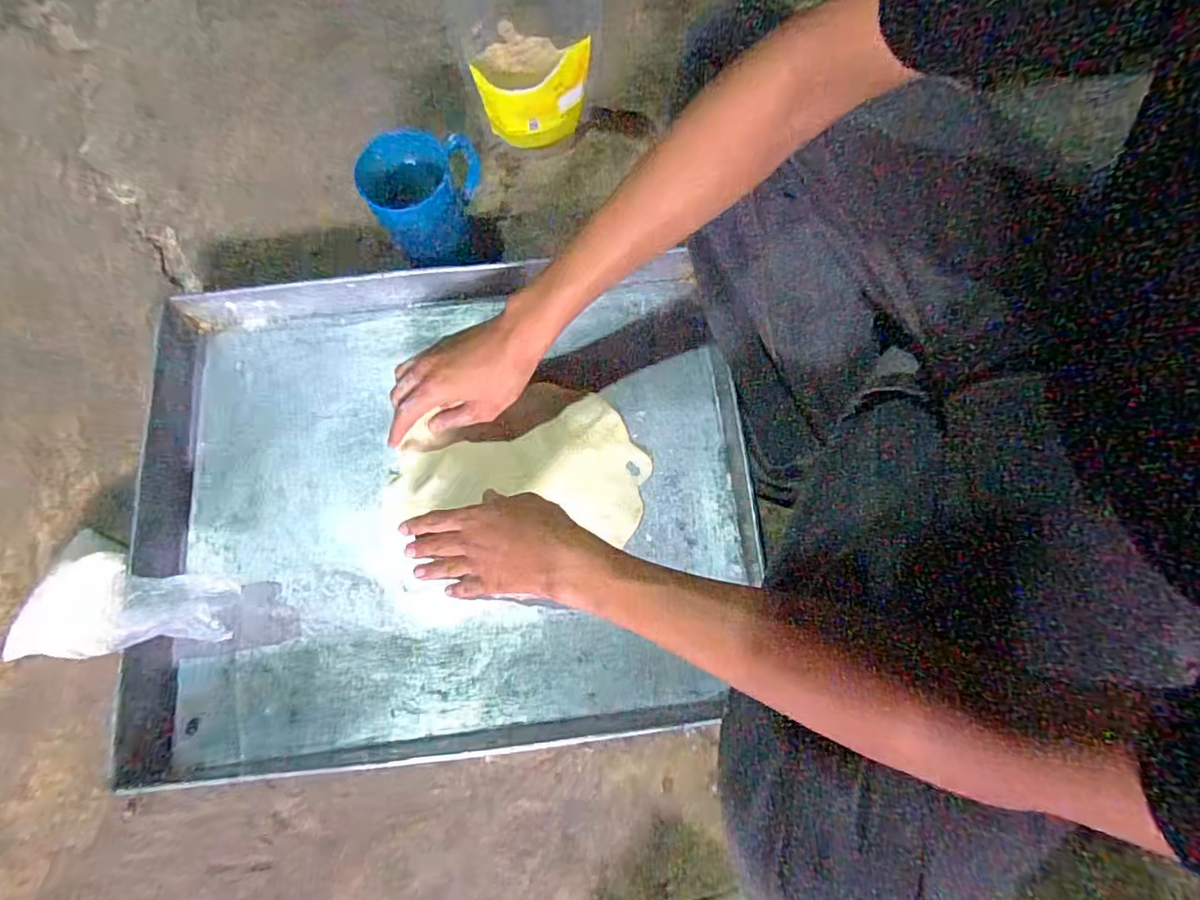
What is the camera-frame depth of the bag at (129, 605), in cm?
45.5
